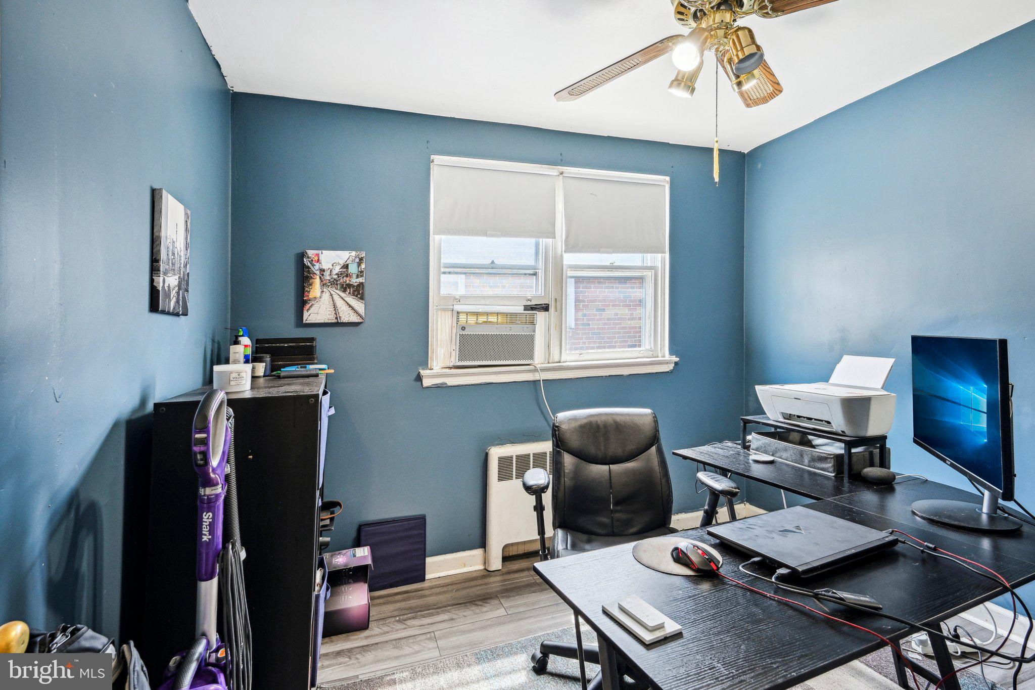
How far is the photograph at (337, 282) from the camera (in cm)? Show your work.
Edges: (333, 250), (333, 323)
Physical size ≈ 35.8 cm
Size in pixels = 323 − 250 = 73 px
Focal length ≈ 460 px
Depth = focal length × physical size / size in pixels = 460 × 35.8 / 73 = 225.6 cm
